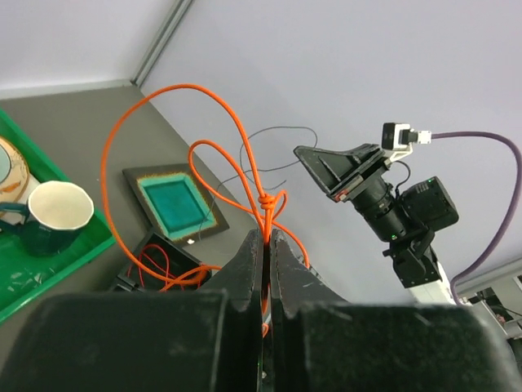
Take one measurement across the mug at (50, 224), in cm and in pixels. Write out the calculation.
Real span ≈ 10.5 cm
Edges: (34, 188), (63, 250)
Span in the image = √((63 - 34)² + (250 - 188)²) = 68 px
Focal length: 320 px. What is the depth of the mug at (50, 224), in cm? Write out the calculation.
Depth = focal length × real span / span in the image = 320 × 10.5 / 68 = 49.4 cm
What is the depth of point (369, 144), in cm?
47.8
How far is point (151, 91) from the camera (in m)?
0.960
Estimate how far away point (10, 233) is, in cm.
46.4
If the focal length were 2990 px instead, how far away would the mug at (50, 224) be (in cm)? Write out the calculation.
Depth = focal length × real span / span in the image = 2990 × 10.5 / 68 = 461.7 cm
